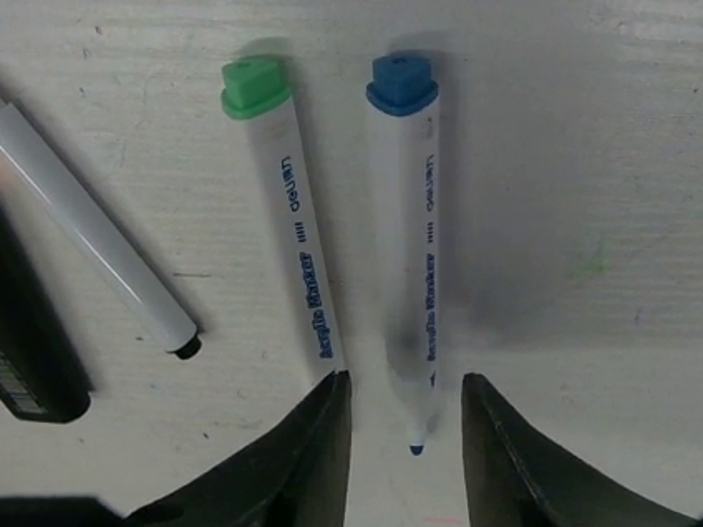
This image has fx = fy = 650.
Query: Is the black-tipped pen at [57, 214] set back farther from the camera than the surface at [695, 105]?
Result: Yes
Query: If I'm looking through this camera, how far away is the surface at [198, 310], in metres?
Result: The surface at [198, 310] sits about 0.169 metres away.
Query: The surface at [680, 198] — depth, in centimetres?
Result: 12.2 centimetres from the camera.
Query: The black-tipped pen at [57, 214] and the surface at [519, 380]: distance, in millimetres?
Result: About 115 millimetres.
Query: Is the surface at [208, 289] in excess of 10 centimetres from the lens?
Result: Yes
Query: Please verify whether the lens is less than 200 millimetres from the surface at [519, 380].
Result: Yes
